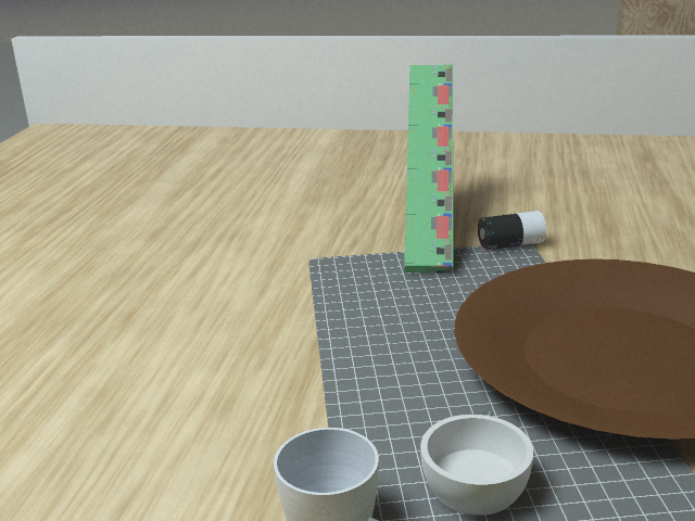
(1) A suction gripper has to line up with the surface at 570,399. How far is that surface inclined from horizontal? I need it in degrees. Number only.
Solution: 15
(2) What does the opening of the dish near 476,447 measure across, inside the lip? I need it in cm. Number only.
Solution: 6
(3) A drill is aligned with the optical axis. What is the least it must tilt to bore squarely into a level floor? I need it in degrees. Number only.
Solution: 64
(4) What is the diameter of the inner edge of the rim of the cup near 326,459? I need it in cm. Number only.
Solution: 6
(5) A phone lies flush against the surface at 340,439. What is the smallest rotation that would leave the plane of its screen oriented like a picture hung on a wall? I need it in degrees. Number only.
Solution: 3
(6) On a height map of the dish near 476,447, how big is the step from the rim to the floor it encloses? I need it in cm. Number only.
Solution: 2
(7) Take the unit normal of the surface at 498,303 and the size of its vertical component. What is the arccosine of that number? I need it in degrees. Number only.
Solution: 23
